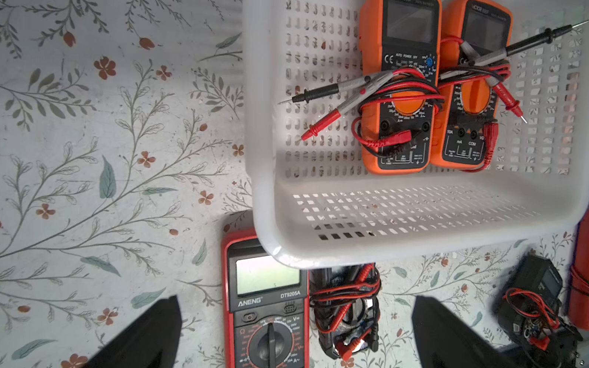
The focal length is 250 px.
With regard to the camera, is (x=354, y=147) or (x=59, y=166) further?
(x=354, y=147)

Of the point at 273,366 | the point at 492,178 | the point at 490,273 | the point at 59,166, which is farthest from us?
the point at 490,273

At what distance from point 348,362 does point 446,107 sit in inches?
12.08

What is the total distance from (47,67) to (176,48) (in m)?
0.100

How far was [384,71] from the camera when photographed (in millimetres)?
229

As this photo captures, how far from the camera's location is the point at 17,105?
19.5 cm

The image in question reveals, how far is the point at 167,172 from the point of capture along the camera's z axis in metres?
0.235

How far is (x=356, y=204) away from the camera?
24.8 centimetres

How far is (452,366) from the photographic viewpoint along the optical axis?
7.9 centimetres

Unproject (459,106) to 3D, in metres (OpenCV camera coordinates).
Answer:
(0.183, -0.081, 0.273)

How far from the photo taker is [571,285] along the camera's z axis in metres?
0.437

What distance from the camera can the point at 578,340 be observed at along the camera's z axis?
17.51 inches

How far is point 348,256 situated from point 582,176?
0.899ft

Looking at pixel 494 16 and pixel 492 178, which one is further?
pixel 492 178

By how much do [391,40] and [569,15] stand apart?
0.199 m

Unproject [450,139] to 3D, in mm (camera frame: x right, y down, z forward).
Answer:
(173, -47, 276)

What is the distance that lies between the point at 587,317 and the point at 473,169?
0.371 meters

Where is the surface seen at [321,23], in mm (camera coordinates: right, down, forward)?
(30, -163, 260)

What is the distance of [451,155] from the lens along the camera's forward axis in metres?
0.281

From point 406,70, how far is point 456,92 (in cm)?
8.7

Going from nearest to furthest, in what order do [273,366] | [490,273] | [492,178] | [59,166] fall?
[59,166]
[273,366]
[492,178]
[490,273]

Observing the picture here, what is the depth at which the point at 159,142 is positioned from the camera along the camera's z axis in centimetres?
22.9

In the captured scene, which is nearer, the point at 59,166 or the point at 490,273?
the point at 59,166
